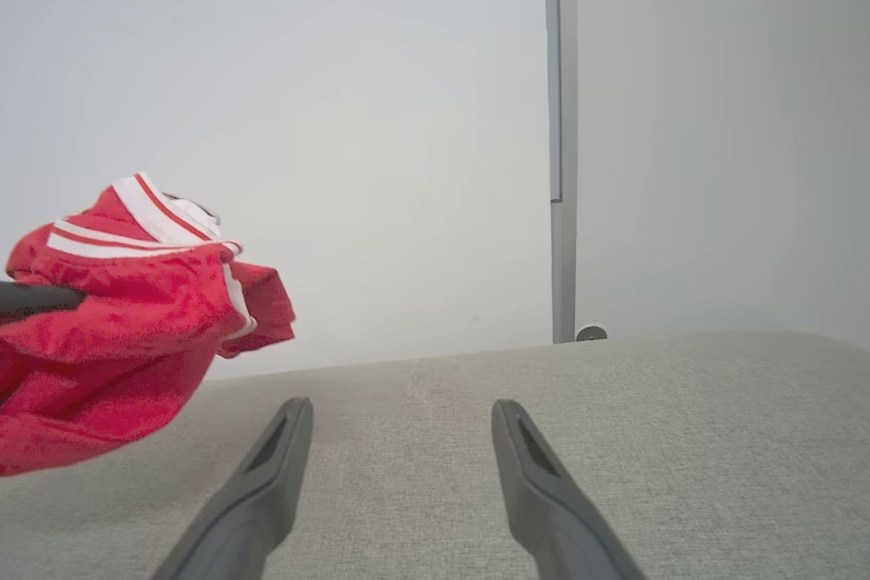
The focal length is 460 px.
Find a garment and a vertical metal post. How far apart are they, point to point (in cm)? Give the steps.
Garment: pixel (74, 371), depth ≈ 21.5 cm
Vertical metal post: pixel (563, 185), depth ≈ 55.6 cm
Offset in the image plane ≈ 40.7 cm
Depth offset = 55.6 − 21.5 = 34.1 cm
Straight-line distance = √(offset in the image plane² + depth offset²) = √(40.7² + 34.1²) = 53.1 cm
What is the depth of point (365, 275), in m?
0.60
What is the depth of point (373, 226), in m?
0.58
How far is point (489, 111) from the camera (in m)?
0.52
